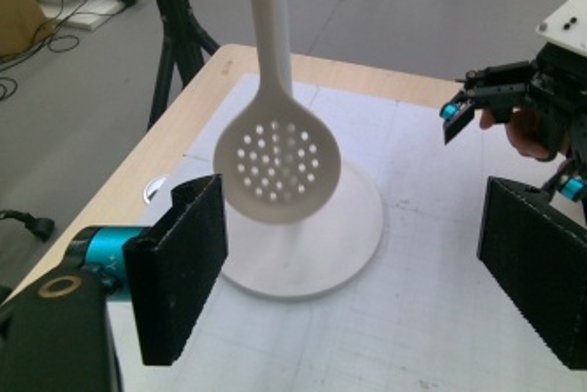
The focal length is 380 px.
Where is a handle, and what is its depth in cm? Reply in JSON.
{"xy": [273, 14], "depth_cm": 25.7}
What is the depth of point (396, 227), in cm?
43.9
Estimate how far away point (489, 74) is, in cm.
35.9
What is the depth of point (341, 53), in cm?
179.0
